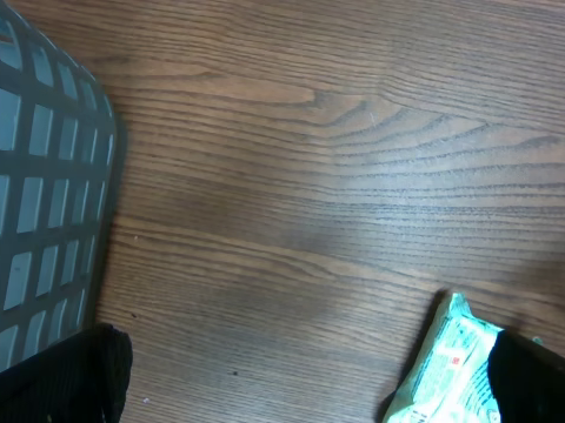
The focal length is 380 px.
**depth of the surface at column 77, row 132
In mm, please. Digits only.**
212

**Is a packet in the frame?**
yes

